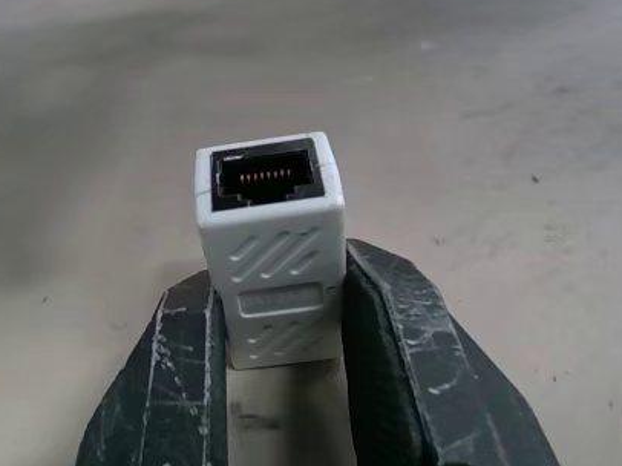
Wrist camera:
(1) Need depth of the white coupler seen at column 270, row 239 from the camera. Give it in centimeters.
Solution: 8.4 cm
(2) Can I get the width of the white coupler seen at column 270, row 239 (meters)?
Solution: 0.019 m
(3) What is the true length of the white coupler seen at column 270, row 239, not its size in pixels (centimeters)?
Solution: 3.6 cm
